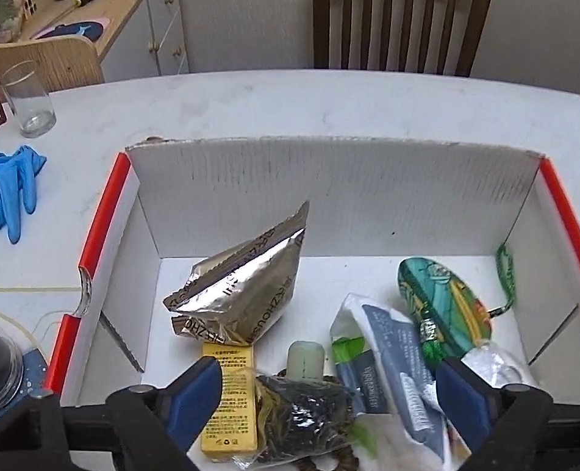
real distance the silver foil pouch at <244, 294> to the dark crinkled bag at <302, 417>: 7.3 centimeters
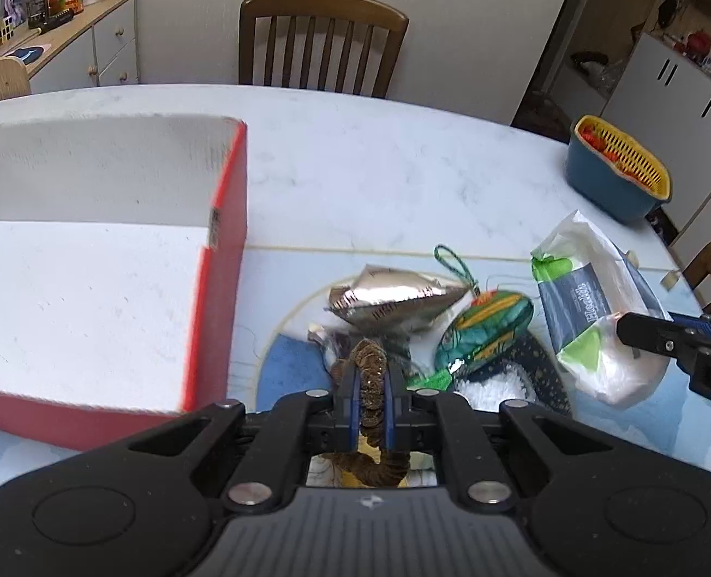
real distance the green patterned pouch at <484, 332> to the silver foil packet at <392, 302>: 6.8 centimeters
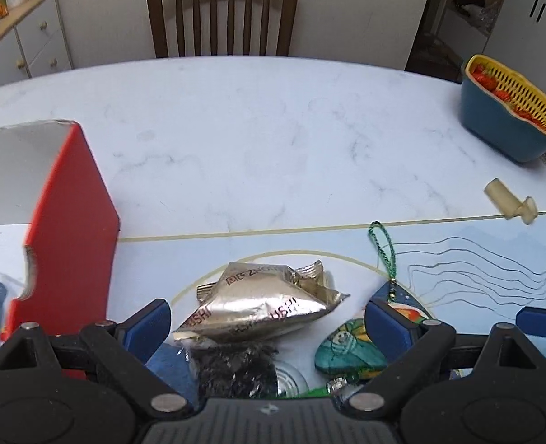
real distance the red box at <69, 233> to the crinkled black packet at <235, 368>: 12.5 centimeters
